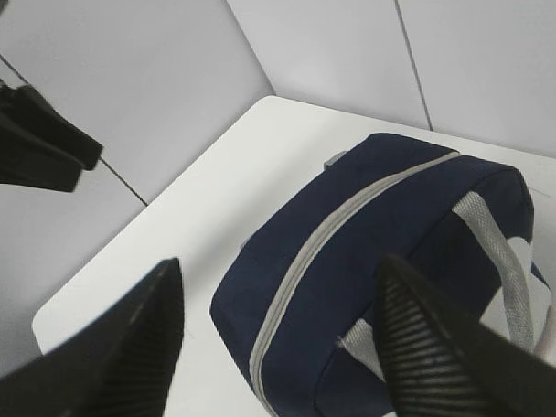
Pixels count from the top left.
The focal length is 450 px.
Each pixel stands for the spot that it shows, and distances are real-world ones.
Distance between pixel (211, 245) and pixel (150, 300) please Straight line: 25.0 in.
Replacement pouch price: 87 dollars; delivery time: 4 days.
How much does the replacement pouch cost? The replacement pouch costs 87 dollars.
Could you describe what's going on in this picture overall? A dark navy fabric item with light grey trim lies on a white surface with a rounded corner. Blurry black gripper parts show at the left and bottom edges, and the background is plain light grey.
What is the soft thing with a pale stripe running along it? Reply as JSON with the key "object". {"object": "fabric bag or pouch"}
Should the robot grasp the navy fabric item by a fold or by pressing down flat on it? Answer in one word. Fold
depth check: pixel (211, 245) beyond the lunch bag at (388, 234)? Yes.
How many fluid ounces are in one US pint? 16 fluid ounces
What's the distance to pixel (144, 246) from the camera position? About 31.9 in.
